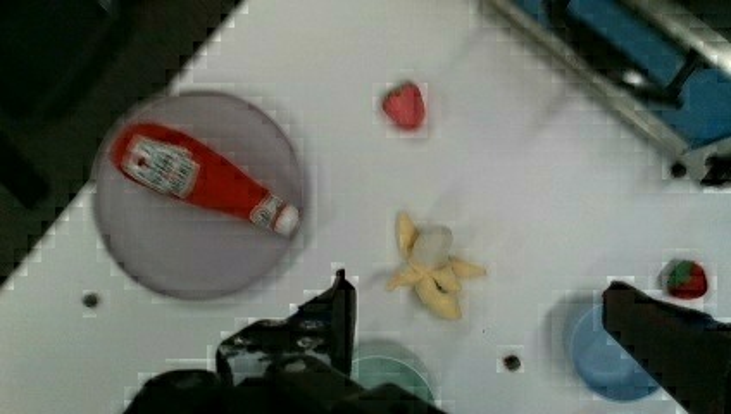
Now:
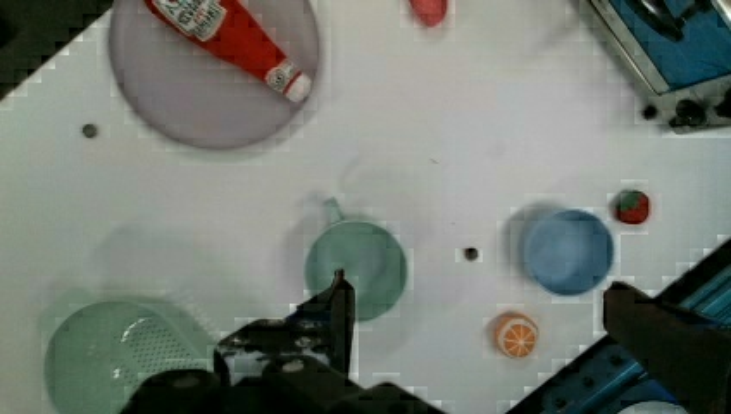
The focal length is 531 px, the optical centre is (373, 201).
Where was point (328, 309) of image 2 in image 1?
on the gripper
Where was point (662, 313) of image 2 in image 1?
on the gripper
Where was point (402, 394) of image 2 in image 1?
on the gripper
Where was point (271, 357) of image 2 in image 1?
on the gripper
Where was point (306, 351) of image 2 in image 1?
on the gripper
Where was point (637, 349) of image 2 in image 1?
on the gripper
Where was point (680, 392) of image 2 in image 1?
on the gripper
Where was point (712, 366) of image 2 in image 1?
on the gripper
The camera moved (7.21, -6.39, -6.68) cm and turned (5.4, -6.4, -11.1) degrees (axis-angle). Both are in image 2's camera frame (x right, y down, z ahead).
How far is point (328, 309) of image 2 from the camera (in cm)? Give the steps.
Match in image 1: it moves with the camera, so can't triangulate
Depth by eye: about 13.3 cm
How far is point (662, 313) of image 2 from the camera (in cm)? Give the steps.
Match in image 1: it moves with the camera, so can't triangulate
Depth by eye: about 13.9 cm
